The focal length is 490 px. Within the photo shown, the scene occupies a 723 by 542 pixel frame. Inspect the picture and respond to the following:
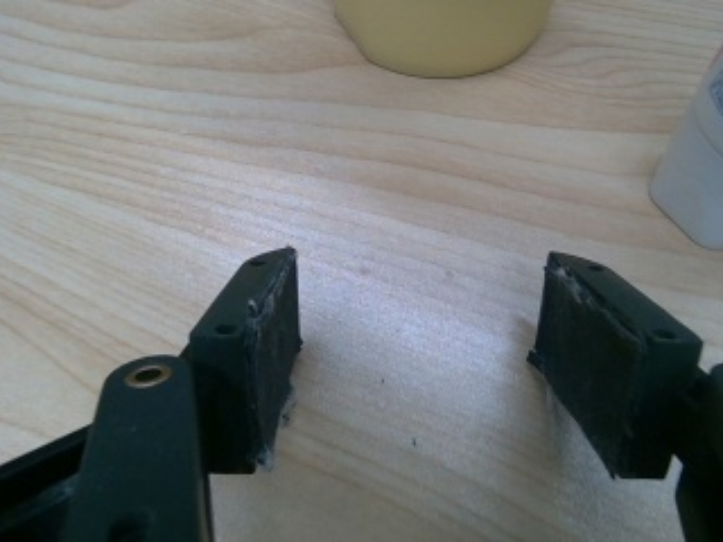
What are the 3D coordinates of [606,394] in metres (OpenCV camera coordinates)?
(0.037, 0.018, 0.072)

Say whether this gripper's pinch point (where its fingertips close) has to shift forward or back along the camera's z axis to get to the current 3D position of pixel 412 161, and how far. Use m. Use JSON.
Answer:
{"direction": "forward", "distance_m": 0.024}

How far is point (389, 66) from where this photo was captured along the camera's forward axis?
0.154m

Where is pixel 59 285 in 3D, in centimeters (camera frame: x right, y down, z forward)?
(-7.4, 0.4, 12.3)

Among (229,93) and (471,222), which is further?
(229,93)

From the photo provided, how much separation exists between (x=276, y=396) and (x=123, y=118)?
0.374ft

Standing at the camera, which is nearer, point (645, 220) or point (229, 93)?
point (645, 220)

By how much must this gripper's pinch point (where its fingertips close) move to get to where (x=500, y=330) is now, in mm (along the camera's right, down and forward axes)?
(19, 7, -1)

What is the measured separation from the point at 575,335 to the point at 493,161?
68mm

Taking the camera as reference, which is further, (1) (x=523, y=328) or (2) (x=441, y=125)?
(2) (x=441, y=125)

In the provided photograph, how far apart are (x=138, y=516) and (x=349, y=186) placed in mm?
100

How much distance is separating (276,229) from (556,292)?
0.072m

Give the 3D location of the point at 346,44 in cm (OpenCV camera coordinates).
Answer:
(-0.5, -7.6, 16.3)

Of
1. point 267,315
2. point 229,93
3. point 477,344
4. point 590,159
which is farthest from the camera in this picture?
point 229,93

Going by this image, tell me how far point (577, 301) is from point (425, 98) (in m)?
0.091

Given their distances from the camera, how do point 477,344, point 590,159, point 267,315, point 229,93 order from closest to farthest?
point 267,315
point 477,344
point 590,159
point 229,93

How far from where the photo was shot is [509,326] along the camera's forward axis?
11.1 centimetres

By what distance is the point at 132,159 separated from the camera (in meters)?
0.143

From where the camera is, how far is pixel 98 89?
0.158 metres

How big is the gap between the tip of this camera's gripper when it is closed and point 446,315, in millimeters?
8

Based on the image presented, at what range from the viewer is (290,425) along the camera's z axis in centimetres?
10.3

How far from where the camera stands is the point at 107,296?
12.1 cm

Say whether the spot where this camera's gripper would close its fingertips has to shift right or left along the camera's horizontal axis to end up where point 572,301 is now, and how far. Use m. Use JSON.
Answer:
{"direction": "right", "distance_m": 0.022}

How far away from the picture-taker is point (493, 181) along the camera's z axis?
131 mm

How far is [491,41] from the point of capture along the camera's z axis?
0.459 feet

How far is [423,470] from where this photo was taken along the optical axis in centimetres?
9.7

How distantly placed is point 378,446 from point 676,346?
0.059 metres
